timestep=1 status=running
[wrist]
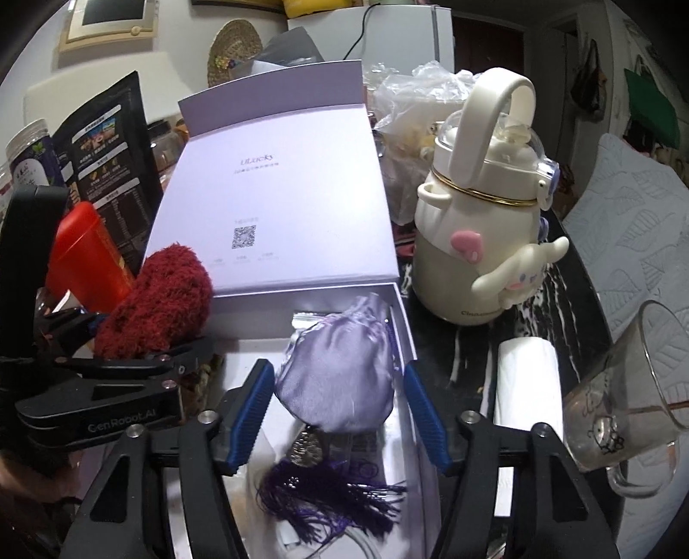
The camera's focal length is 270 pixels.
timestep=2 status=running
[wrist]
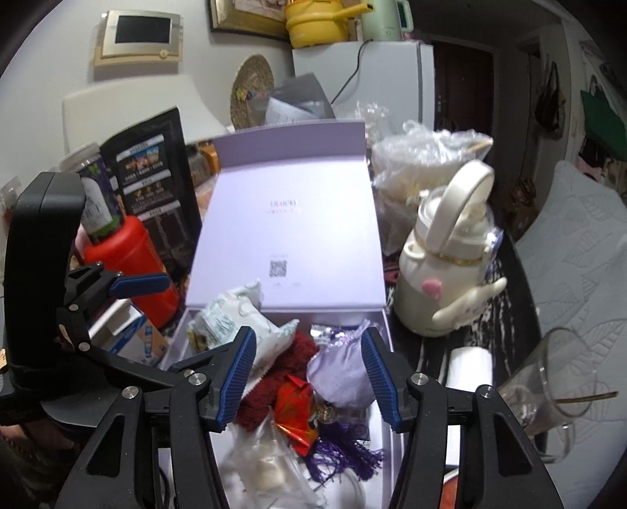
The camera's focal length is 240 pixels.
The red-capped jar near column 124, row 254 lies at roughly 228 mm from the camera.
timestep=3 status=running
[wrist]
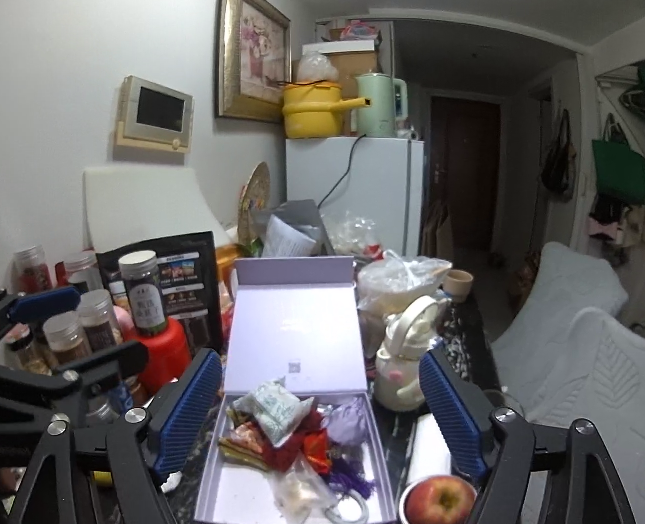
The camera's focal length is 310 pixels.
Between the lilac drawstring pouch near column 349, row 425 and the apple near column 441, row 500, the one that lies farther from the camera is the lilac drawstring pouch.
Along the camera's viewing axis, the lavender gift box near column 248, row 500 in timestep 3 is 299 mm out.
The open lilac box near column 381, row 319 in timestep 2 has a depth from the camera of 230 mm.
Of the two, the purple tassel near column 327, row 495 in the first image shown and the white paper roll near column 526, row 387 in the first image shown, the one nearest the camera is the purple tassel.
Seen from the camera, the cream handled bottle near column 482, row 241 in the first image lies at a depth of 140 mm.
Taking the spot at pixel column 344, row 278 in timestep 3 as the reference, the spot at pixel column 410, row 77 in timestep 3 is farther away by 2354 mm.
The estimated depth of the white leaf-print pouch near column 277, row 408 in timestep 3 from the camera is 369 mm.
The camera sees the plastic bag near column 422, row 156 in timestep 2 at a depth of 258 mm.
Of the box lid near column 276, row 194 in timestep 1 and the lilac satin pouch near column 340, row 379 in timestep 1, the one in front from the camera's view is the lilac satin pouch.
